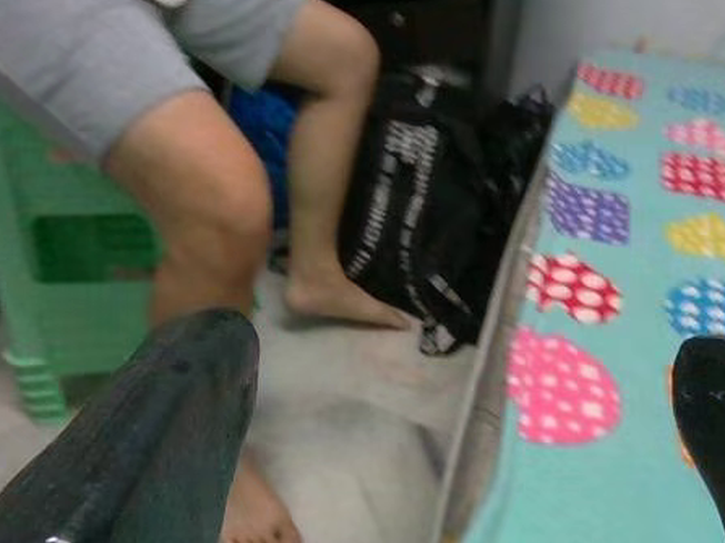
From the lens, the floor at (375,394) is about 1.11m away.
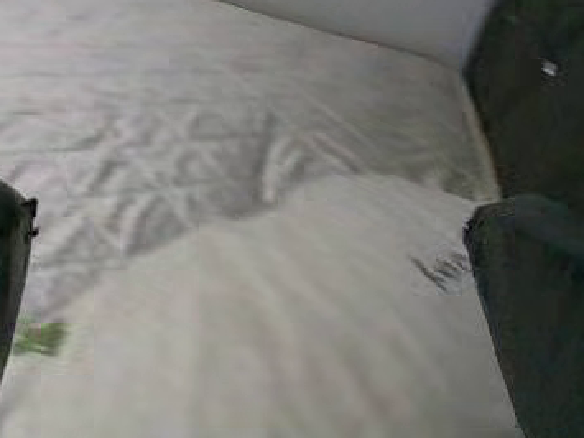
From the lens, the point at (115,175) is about 0.76m away.
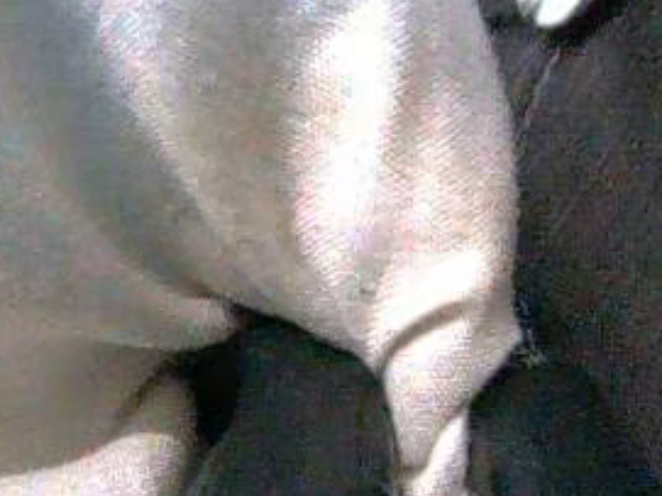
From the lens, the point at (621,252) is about 0.11m away.
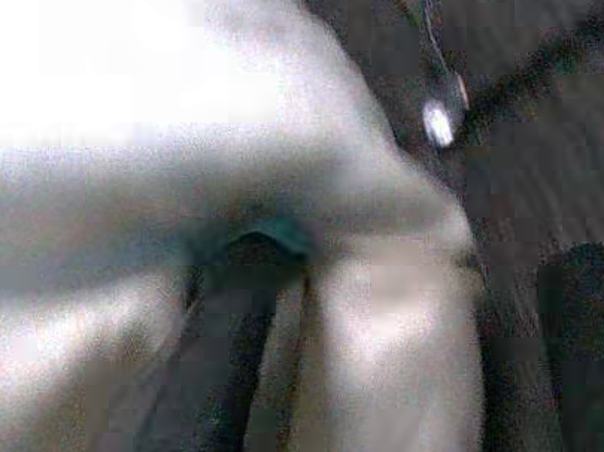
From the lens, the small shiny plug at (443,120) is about 0.17m away.
